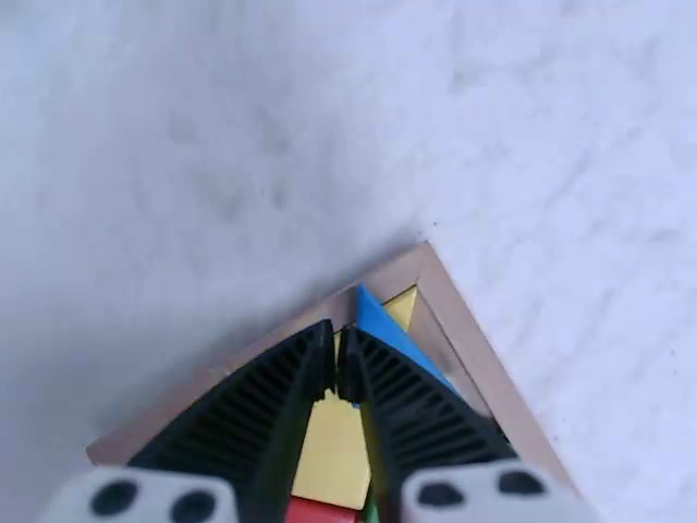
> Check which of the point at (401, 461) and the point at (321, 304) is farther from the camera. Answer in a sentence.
The point at (321, 304) is the more distant one.
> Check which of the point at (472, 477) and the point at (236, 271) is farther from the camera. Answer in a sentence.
The point at (236, 271) is the more distant one.
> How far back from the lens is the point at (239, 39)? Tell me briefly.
Around 14.5 cm.
